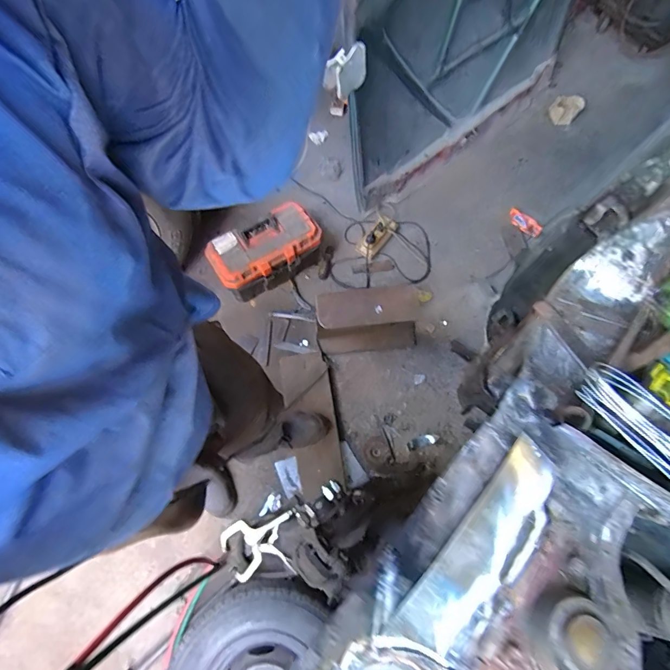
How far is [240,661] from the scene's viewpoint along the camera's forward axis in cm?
109.5

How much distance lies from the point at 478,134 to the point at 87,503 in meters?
1.979

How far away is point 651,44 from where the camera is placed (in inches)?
78.24

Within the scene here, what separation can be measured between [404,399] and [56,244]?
1330 mm

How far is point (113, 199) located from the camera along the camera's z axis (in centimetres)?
26.2

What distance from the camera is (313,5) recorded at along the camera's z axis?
252 mm

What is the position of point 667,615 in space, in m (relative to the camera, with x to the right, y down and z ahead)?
(0.373, 0.316, 0.462)

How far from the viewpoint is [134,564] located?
132.9 cm

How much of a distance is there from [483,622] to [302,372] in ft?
3.827

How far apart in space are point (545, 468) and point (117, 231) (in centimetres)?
44.2

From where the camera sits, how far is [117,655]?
3.965 ft

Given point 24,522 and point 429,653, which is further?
point 429,653

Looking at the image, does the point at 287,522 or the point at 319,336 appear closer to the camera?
the point at 287,522

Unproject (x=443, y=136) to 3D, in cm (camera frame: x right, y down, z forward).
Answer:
(45.5, -83.4, 173.0)

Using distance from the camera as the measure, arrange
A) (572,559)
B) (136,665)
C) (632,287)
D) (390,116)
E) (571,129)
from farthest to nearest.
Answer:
(571,129) → (390,116) → (136,665) → (632,287) → (572,559)

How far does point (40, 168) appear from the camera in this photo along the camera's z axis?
0.689ft

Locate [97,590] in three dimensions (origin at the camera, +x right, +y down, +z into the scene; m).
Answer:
(-0.750, 0.806, 1.299)

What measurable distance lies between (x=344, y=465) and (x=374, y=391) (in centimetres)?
27.6

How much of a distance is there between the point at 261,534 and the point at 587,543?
41.90 inches

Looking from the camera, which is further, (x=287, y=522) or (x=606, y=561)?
(x=287, y=522)

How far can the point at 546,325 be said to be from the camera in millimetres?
558

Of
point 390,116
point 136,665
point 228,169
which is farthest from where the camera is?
point 390,116

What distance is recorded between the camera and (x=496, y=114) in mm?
1817
